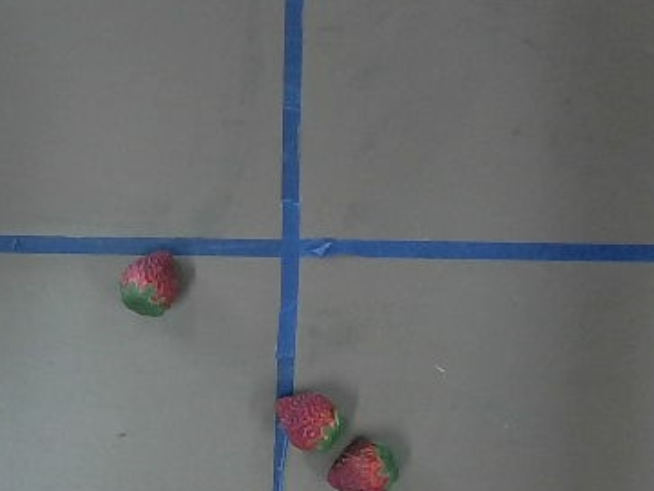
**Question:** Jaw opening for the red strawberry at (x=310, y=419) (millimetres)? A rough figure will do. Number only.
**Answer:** 30

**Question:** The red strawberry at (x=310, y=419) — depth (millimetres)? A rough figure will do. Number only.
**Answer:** 455

